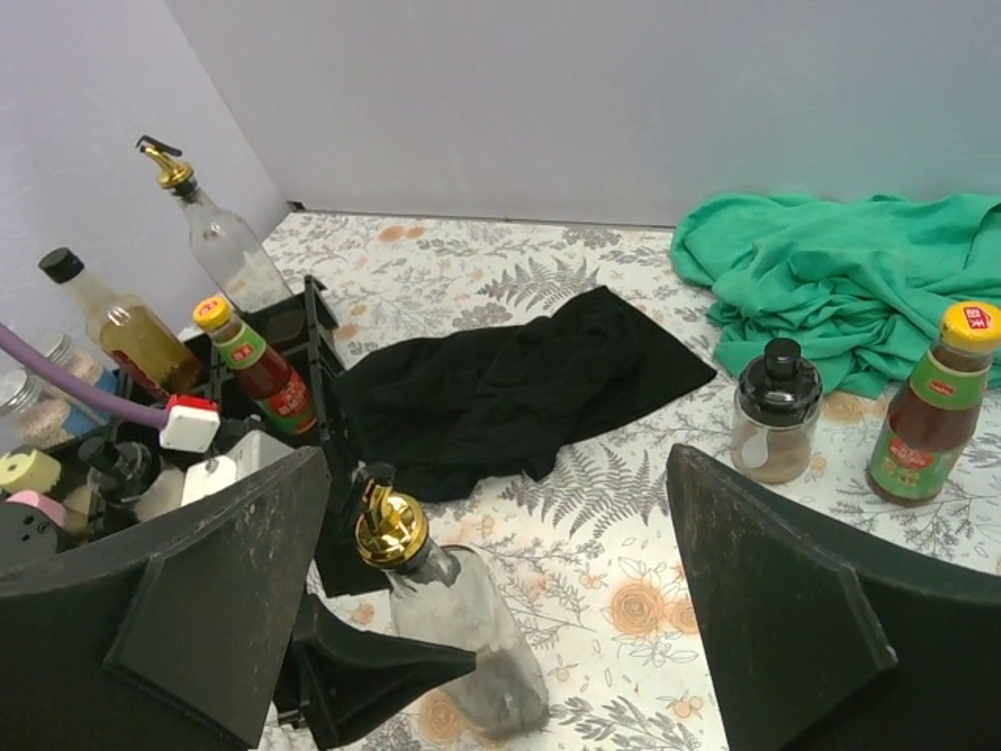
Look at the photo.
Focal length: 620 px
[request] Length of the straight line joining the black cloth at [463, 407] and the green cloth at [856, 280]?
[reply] 37.7 cm
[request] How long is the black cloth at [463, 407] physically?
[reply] 35.9 cm
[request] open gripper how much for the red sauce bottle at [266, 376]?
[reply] 4.7 cm
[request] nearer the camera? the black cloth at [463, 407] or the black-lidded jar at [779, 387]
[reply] the black-lidded jar
